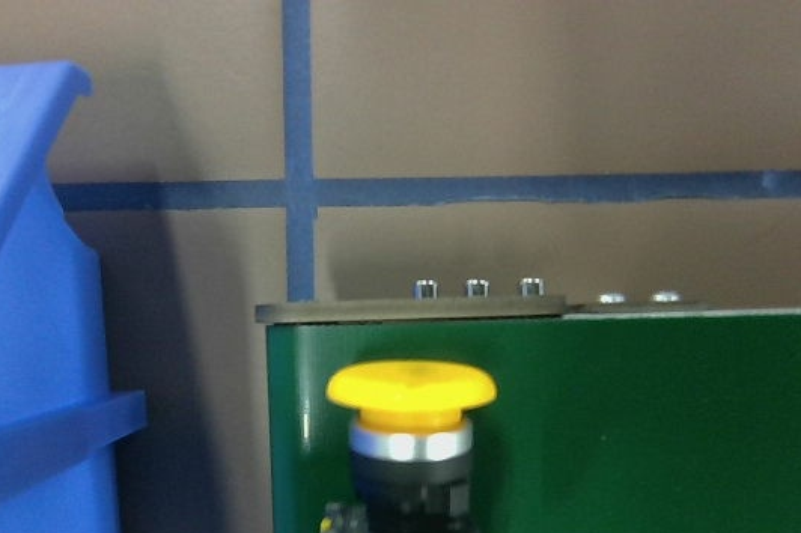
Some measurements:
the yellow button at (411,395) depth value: 16.6 centimeters
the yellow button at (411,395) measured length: 4.3 centimeters
